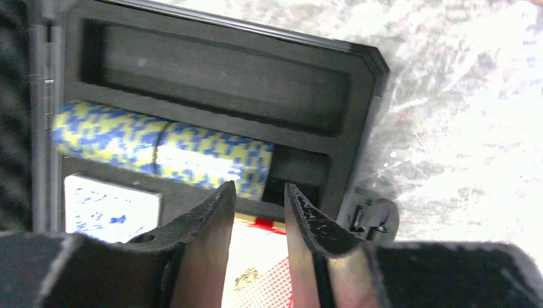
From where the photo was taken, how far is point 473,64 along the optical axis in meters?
0.203

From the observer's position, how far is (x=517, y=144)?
0.213m

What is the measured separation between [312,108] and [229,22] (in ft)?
0.251

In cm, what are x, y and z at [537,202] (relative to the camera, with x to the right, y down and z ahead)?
(21.7, 3.8, 22.3)

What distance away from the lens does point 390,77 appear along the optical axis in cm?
21.0

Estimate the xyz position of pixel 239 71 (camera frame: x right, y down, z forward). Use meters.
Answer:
(-0.022, -0.058, 0.190)

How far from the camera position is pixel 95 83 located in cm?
18.5

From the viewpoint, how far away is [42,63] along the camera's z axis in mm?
177

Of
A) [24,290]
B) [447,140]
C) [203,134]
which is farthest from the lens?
[447,140]

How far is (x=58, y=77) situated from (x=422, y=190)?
11.10 inches

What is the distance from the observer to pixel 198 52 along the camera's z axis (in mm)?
189

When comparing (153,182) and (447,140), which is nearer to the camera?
(153,182)

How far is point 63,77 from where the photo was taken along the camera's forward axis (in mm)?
180

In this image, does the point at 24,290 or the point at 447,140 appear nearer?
the point at 24,290

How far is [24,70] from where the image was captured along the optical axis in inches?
7.22

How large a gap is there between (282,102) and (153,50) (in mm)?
97

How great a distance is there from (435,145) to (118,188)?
0.783 feet
